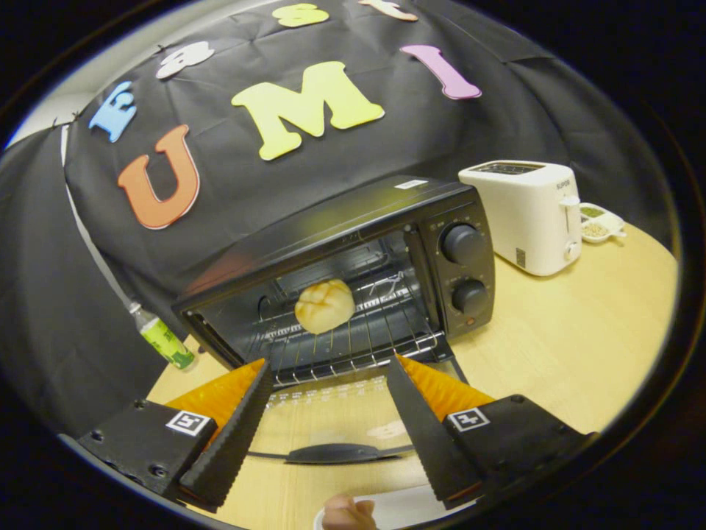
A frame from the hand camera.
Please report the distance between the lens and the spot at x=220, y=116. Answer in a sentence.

It's 485 mm away.

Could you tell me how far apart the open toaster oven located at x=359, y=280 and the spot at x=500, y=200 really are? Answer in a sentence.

The distance is about 272 mm.

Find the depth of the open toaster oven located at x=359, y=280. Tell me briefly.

Close to 413 mm.

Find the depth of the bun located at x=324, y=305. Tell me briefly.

Looks like 250 mm.

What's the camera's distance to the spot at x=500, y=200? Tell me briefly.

About 281 mm from the camera.

